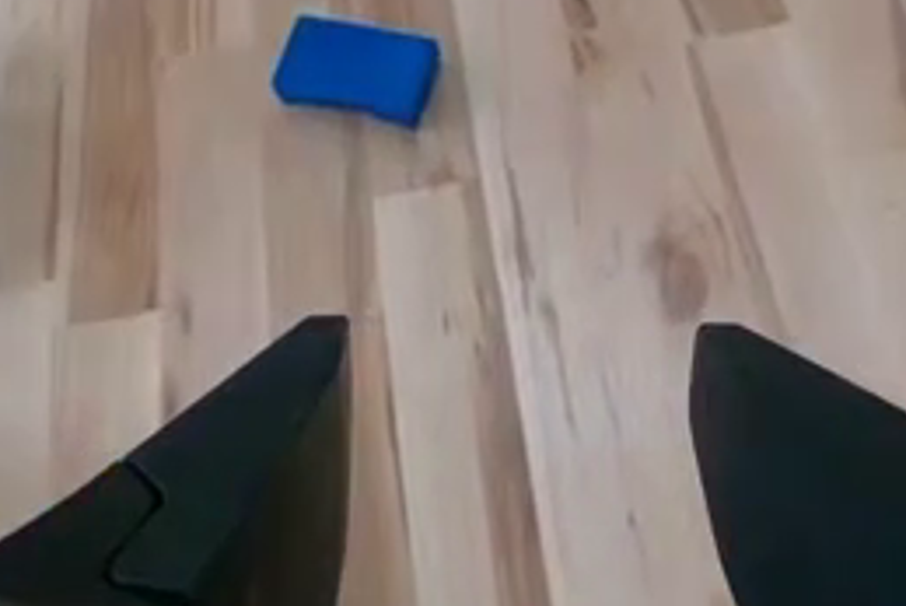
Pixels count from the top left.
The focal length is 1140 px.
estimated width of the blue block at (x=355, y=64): 3.5 cm
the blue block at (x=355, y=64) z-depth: 45.8 cm
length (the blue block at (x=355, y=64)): 6.3 cm
